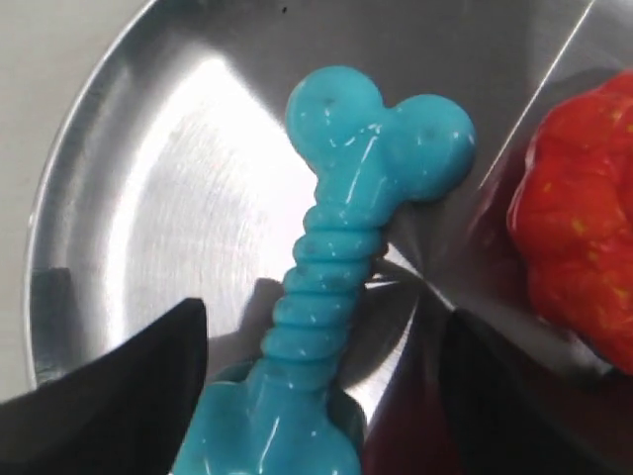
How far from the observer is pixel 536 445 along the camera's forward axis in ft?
0.242

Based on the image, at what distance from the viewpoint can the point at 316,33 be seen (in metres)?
0.168

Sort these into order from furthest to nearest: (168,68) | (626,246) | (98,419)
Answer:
(168,68) → (626,246) → (98,419)

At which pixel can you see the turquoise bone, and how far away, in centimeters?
(341, 248), 14.3 centimeters

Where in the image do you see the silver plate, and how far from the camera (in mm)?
[169,189], 170 mm

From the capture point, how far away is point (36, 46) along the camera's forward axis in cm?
18.5

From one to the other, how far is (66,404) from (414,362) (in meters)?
0.112

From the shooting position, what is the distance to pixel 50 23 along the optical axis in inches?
7.31

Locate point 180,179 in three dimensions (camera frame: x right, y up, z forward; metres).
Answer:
(-0.047, 0.013, 0.170)

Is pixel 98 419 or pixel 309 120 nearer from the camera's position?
pixel 98 419

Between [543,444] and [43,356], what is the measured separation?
0.153 metres

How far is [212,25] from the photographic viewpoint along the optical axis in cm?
16.8

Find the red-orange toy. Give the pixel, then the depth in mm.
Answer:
(579, 228), 121 mm

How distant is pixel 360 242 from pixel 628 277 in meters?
0.067

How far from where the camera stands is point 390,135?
5.69 inches

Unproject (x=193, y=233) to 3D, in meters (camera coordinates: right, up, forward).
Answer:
(-0.042, -0.005, 0.168)

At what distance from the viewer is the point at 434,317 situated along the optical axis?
15.7cm

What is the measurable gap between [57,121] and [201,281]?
3.20 inches

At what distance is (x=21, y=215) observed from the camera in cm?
18.0
